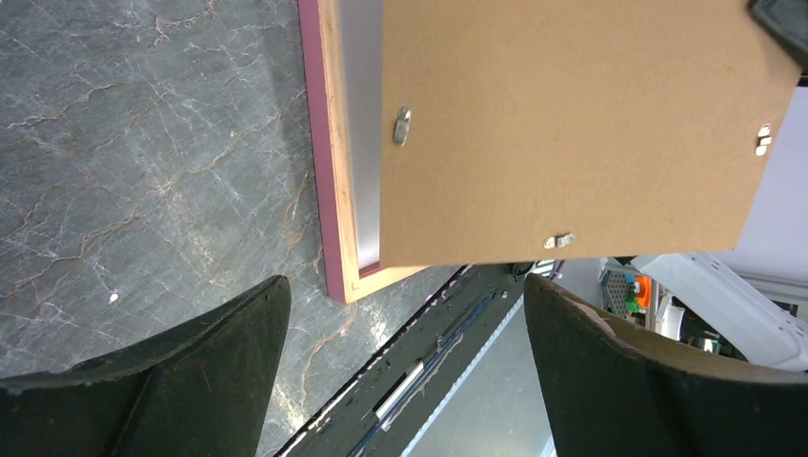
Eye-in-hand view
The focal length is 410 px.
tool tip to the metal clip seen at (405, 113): 14.1 centimetres
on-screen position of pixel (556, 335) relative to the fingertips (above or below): below
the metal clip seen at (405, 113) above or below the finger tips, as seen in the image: above
